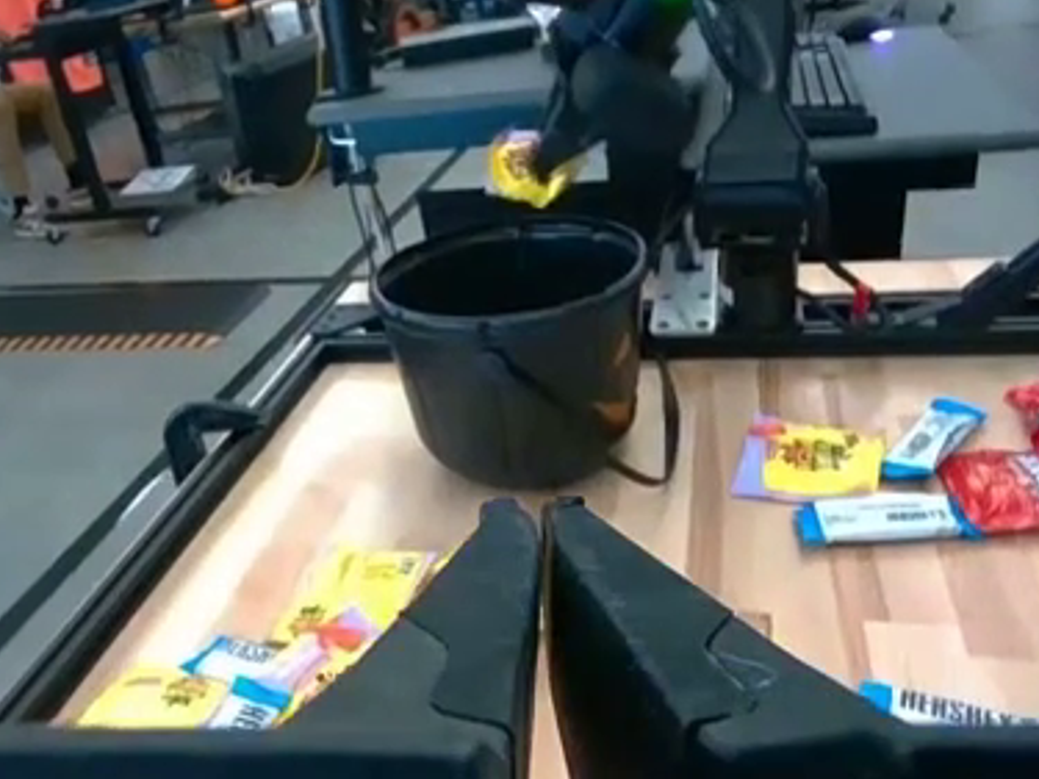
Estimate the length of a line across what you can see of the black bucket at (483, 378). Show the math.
Actual size ~ 14.9 cm
Opposite edges: (394, 353), (638, 353)
Size in pixels = 638 - 394 = 244 px
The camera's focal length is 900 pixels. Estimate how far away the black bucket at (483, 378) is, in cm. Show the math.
Depth = focal length * actual size / size in pixels = 900 * 14.9 / 244 = 55.0 cm
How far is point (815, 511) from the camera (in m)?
0.511
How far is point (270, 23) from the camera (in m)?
4.958
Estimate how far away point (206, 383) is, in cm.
272.5
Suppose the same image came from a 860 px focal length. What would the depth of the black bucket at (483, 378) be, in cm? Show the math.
Depth = focal length * actual size / size in pixels = 860 * 14.9 / 244 = 52.5 cm
